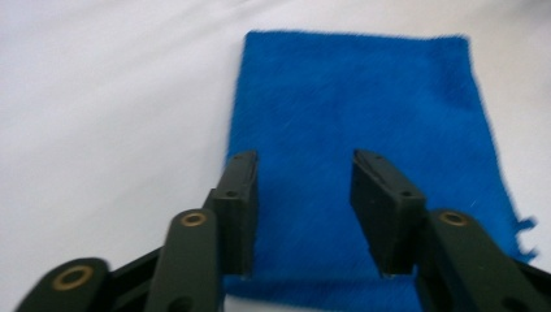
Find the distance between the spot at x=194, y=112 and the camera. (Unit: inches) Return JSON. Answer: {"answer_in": 6.8}
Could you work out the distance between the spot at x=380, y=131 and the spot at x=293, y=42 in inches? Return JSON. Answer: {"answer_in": 3.2}
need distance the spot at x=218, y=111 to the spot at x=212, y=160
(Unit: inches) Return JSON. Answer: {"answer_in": 1.3}
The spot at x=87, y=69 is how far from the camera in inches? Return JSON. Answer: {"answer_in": 7.1}
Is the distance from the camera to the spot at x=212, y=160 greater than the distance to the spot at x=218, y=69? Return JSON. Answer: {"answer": false}
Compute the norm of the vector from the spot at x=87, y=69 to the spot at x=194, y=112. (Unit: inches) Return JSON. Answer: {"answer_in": 3.0}
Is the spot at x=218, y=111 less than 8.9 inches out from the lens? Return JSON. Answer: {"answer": true}
